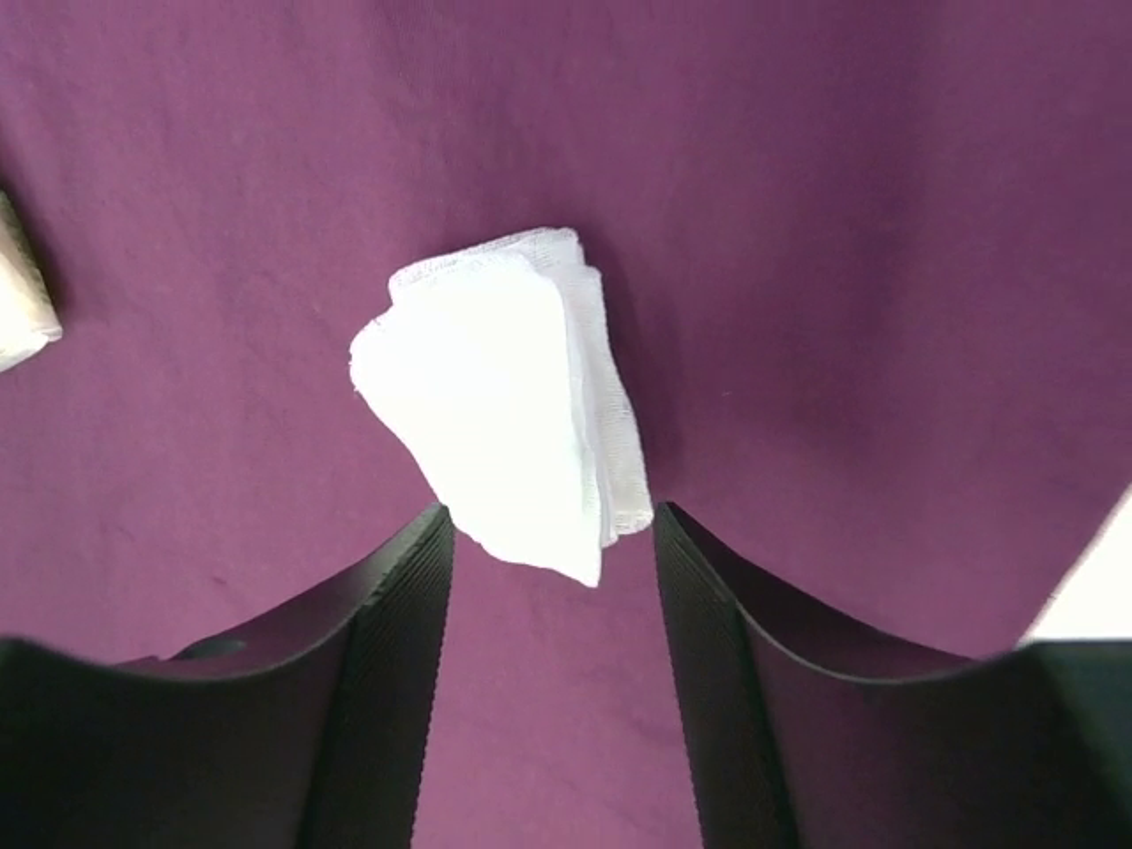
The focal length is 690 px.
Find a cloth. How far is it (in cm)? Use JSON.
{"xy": [489, 372], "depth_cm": 15.5}
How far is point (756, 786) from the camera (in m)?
0.074
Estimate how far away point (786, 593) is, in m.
0.093
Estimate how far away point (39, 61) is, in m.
0.206
